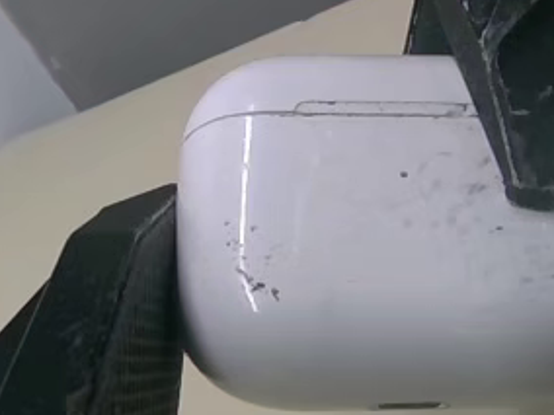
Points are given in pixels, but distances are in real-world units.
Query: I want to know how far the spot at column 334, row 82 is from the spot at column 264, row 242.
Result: 0.9 in
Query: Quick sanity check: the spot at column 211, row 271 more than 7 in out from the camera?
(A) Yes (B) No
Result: (B) No
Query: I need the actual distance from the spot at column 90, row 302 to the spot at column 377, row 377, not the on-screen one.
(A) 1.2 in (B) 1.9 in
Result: (A) 1.2 in
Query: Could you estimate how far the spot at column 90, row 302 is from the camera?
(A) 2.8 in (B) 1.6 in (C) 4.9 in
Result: (A) 2.8 in
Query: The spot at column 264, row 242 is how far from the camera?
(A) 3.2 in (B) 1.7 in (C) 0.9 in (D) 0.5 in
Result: (A) 3.2 in
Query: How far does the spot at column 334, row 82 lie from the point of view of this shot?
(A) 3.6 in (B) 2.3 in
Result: (A) 3.6 in
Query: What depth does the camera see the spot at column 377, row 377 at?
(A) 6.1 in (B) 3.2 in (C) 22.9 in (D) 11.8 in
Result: (B) 3.2 in
